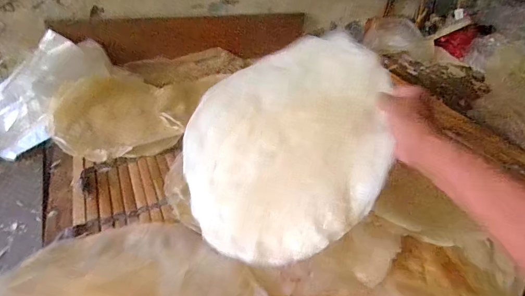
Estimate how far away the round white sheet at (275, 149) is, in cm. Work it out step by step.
Opposite edges: (291, 42), (290, 263)
Physical size ≈ 32.2 cm
Apparent size = √((291 - 290)² + (263 - 42)²) = 221 px
Focal length ≈ 310 px
Depth = focal length · physical size / apparent size = 310 · 32.2 / 221 = 45.2 cm
